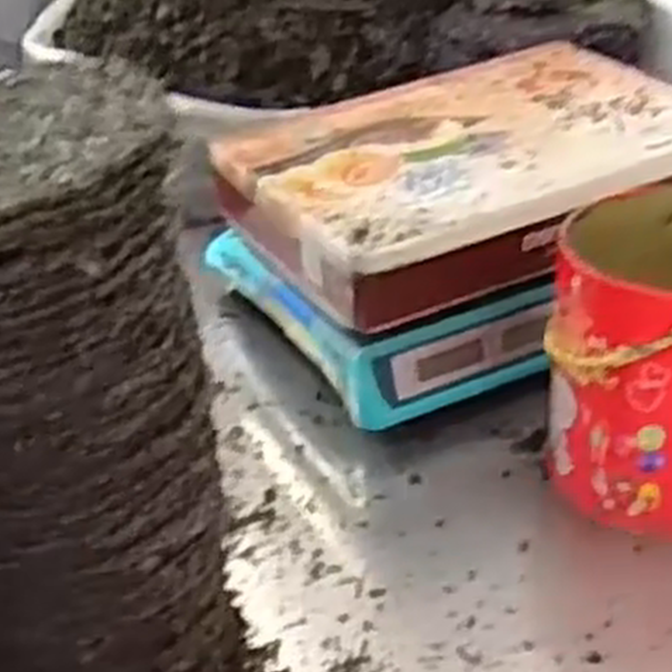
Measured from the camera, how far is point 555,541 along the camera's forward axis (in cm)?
75.6

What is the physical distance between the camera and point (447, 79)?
1.052 meters

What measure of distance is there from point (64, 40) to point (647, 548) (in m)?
0.902

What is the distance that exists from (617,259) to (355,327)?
0.658 ft

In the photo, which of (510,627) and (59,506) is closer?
(59,506)

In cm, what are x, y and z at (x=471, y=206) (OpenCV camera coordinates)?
(9.8, -9.2, 83.5)

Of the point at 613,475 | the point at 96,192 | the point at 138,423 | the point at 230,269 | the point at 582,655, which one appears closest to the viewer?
the point at 96,192

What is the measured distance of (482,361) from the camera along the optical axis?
0.889 meters

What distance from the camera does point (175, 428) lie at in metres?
0.563

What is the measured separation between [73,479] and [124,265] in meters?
0.105

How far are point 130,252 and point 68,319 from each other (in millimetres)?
45

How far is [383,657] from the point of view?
680 mm

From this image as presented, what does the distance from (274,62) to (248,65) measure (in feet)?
0.093

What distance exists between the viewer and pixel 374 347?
2.707 ft

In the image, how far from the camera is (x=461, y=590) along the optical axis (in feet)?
2.380

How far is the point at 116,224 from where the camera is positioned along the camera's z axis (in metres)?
0.503

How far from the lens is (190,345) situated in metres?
0.568

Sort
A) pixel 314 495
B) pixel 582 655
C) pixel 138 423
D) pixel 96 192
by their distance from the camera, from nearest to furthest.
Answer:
pixel 96 192 → pixel 138 423 → pixel 582 655 → pixel 314 495

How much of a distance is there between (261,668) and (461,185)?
397 millimetres

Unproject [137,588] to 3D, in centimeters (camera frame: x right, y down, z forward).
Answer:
(-10.3, 13.1, 56.2)

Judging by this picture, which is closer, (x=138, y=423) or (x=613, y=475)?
(x=138, y=423)

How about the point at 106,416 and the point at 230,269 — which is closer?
the point at 106,416

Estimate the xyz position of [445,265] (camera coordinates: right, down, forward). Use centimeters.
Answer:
(7.9, -4.9, 82.7)
